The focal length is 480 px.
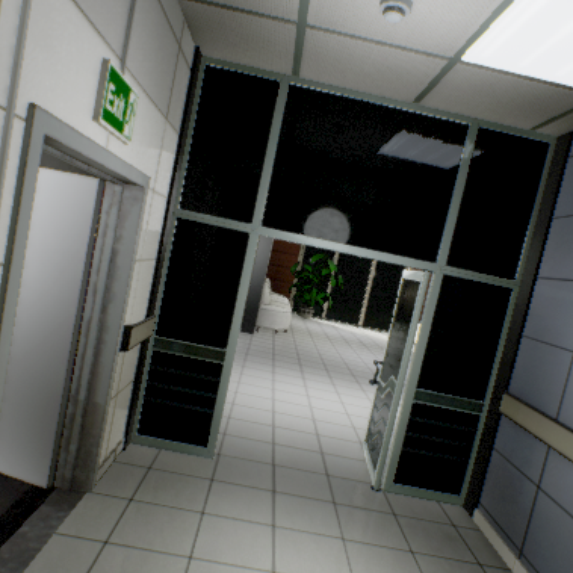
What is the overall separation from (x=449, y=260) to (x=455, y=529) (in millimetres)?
2197

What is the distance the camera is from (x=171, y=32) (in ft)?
10.3

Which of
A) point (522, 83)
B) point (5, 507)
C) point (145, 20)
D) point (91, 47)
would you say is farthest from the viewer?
point (522, 83)

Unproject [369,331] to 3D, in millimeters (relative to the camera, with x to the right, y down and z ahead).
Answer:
(2843, 1586, 16491)

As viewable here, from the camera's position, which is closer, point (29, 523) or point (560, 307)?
point (29, 523)

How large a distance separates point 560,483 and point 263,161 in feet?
10.5

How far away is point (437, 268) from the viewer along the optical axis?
162 inches

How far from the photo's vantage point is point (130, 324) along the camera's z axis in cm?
353

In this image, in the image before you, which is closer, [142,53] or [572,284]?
[142,53]

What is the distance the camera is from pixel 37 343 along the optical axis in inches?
126

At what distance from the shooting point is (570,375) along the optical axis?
10.7 ft

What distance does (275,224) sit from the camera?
4095mm

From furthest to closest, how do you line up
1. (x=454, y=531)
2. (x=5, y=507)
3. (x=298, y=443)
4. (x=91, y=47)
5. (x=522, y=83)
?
(x=298, y=443)
(x=454, y=531)
(x=522, y=83)
(x=5, y=507)
(x=91, y=47)

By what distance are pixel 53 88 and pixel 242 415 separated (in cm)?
427

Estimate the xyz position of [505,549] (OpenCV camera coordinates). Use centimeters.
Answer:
(162, 195, 349)

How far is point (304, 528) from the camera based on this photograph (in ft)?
11.0

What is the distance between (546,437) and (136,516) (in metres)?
2.80

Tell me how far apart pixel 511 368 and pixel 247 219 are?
252cm

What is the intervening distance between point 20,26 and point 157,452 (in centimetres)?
338

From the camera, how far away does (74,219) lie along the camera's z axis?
3116 mm

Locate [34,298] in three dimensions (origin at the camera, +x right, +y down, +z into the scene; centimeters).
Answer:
(-166, 9, 319)

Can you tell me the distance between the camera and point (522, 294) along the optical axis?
4068 millimetres

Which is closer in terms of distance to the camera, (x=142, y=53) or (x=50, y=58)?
(x=50, y=58)
